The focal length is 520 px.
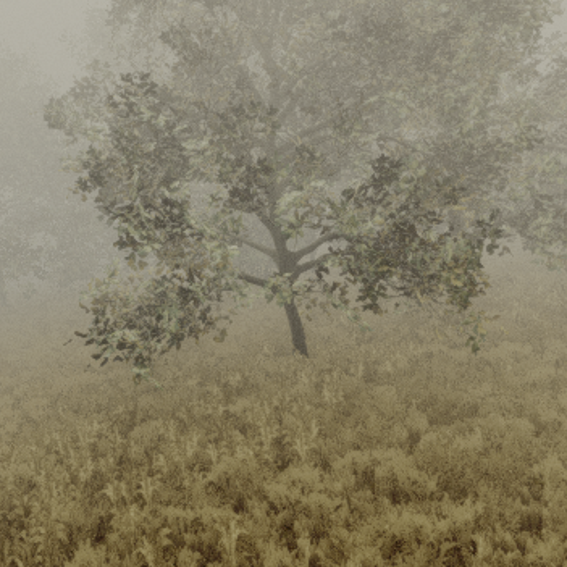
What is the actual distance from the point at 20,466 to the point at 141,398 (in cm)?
344

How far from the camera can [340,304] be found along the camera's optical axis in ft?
33.5

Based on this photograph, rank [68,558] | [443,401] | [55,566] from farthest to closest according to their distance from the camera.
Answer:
[443,401], [68,558], [55,566]

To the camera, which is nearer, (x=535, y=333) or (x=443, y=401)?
(x=443, y=401)

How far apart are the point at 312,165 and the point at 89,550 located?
7.55 m

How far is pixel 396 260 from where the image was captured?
9.74 m

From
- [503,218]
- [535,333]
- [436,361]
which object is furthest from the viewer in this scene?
[503,218]

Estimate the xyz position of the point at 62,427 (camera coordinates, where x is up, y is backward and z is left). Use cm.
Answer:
(-257, -956, 409)

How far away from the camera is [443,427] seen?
9.40m

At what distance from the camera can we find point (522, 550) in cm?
650

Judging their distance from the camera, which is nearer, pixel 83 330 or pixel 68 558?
pixel 68 558

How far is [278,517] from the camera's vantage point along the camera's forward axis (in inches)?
280

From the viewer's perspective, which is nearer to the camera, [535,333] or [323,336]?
[535,333]

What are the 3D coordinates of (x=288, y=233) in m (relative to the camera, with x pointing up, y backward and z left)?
(0.96, -9.41, -0.04)

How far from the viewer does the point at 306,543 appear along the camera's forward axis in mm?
6568

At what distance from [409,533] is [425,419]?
10.8 ft

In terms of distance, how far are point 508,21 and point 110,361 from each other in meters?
12.9

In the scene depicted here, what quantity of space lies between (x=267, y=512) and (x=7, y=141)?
28513 millimetres

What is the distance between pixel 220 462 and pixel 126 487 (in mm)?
1340

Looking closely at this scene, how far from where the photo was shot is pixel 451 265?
9.03 metres

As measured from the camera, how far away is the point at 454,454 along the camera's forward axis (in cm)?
756

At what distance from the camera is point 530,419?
9.29 m

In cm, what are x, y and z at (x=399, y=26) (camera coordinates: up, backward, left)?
(496, -959, -221)
